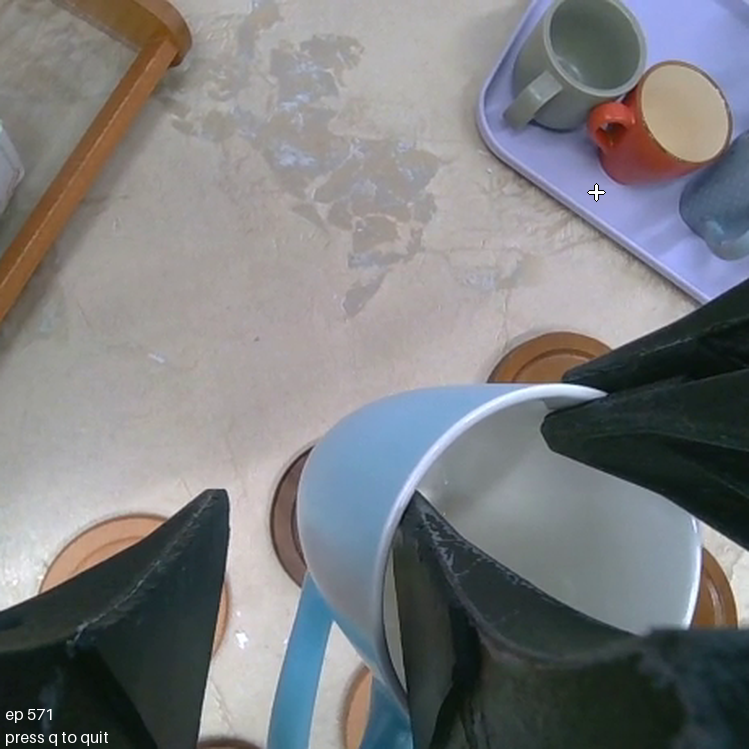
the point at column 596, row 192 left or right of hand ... right
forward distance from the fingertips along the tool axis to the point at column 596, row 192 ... 29 cm
